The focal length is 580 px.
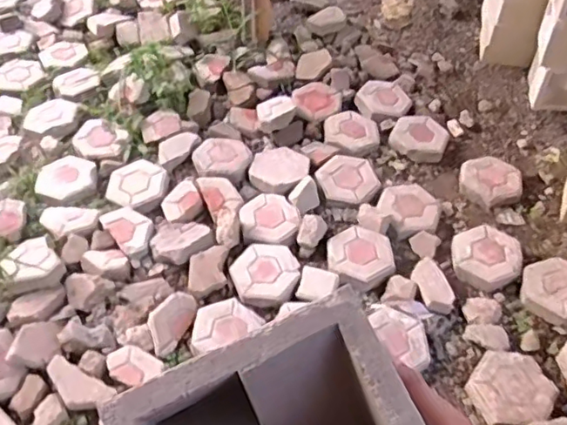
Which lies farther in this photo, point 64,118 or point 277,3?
point 277,3

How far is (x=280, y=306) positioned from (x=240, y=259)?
0.199 m

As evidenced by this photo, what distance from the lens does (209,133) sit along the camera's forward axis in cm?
216.4

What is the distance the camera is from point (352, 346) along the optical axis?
41.1 cm

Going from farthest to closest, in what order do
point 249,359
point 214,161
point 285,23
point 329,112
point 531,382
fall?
point 285,23 > point 329,112 > point 214,161 > point 531,382 > point 249,359

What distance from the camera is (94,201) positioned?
196.3 centimetres

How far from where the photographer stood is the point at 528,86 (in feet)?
7.674

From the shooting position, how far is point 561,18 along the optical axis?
202.1 cm

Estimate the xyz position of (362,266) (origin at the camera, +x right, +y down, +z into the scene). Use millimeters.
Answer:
(246, 166, 1797)

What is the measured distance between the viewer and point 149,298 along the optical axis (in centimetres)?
173.8

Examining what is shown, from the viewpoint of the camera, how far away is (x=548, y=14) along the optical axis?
2.080 meters

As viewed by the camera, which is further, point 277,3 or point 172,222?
point 277,3

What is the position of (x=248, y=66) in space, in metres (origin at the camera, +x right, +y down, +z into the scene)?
(-0.146, -0.609, 2.401)

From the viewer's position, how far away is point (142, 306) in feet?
5.621

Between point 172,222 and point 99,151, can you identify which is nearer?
point 172,222

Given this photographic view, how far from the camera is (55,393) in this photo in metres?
1.546

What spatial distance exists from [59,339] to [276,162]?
0.926 meters

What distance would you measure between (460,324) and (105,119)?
146.1 centimetres

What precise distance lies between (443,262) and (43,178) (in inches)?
54.81

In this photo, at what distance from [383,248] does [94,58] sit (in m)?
1.498

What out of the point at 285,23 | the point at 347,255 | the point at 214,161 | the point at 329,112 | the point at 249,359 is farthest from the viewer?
the point at 285,23

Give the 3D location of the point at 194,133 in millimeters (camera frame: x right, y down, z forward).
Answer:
(-335, -297, 2162)

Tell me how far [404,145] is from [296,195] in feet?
1.614
